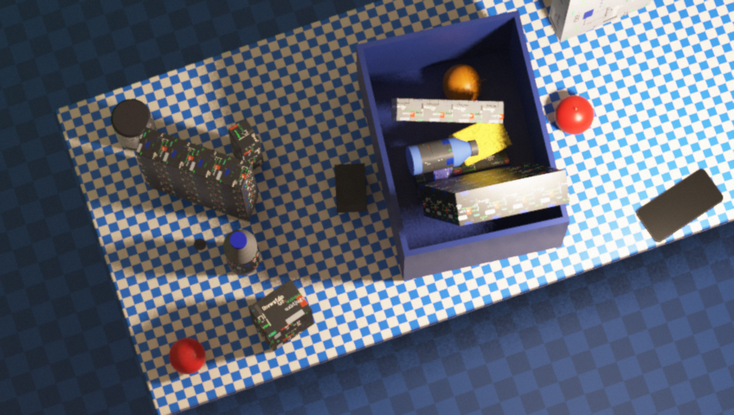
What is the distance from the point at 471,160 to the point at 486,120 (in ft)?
0.266

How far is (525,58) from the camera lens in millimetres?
4626

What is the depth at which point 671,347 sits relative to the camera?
5673mm

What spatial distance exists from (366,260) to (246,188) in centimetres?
31.3

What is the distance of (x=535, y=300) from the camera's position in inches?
224.31

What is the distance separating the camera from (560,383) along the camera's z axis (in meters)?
5.656

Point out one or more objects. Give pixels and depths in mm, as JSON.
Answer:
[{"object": "box", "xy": [350, 188], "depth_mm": 4732}]

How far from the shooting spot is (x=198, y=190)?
15.318ft

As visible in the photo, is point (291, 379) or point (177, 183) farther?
point (291, 379)

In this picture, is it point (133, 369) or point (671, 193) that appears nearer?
point (671, 193)

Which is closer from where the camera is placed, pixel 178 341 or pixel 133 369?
pixel 178 341

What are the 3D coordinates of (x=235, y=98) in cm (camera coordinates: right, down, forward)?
(-24.6, -20.6, 484.0)

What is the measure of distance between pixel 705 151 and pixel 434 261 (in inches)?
22.59

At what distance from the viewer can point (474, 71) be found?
4.784m

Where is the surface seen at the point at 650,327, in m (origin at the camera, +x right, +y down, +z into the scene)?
(0.625, 0.264, 5.683)

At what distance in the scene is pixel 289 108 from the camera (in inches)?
190.36

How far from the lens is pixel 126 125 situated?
185.65 inches

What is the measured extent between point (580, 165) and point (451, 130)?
0.249 meters
